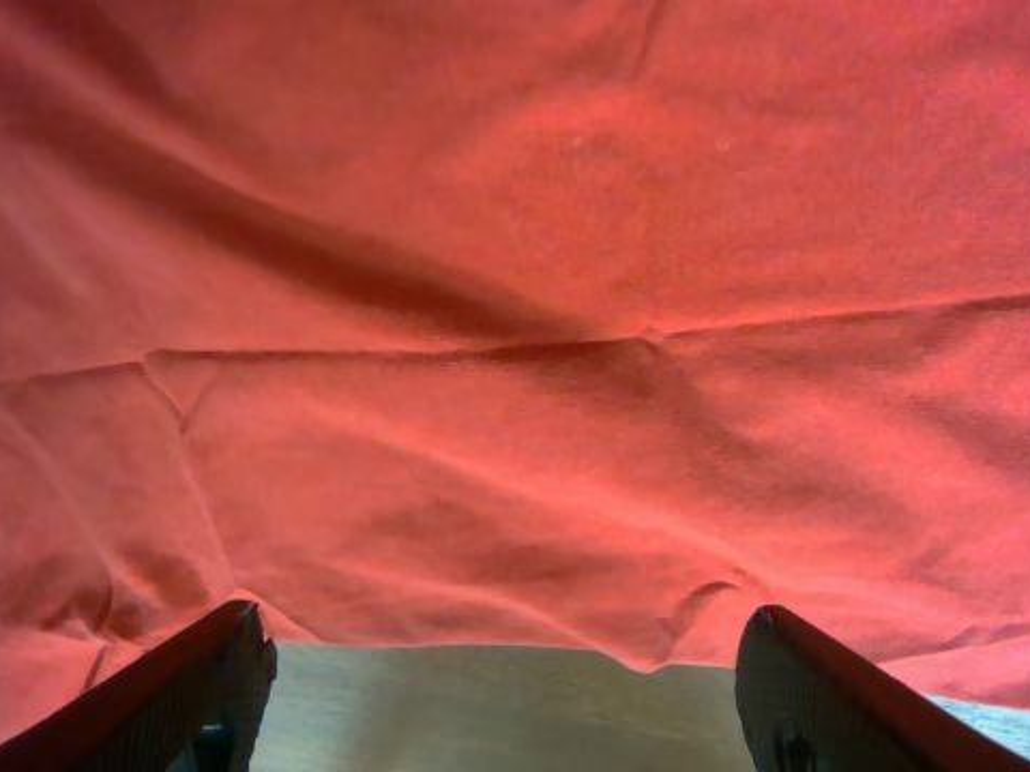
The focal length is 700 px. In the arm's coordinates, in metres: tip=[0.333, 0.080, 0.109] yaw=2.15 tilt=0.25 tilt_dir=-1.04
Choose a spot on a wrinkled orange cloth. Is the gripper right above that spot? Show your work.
Wrinkled orange cloth: at (539, 322)
Going straight down, the gripper lands at: (607, 347)
Gap right in the image ≈ -0.019 m
Gap up in the image ≈ 0.005 m
Image right, in the arm's axes = (cos(yaw), sin(yaw)) = (cos(2.15), sin(2.15)) = (-0.547, 0.837)
Image up, in the arm's axes = (-sin(yaw), cos(yaw)) = (-0.837, -0.547)
Move = gap right * image right + gap up * image up = -0.019 * (-0.547, 0.837) + 0.005 * (-0.837, -0.547) = (0.006, -0.019) m
New position = tip + move = (0.333, 0.080) + (0.006, -0.019) = (0.339, 0.061) m
Length of the move = sqrt(0.006^2 + (-0.019)^2) = 0.01992 m
Lined up (within 0.02 m)? 0.01992 < 0.02, so yes
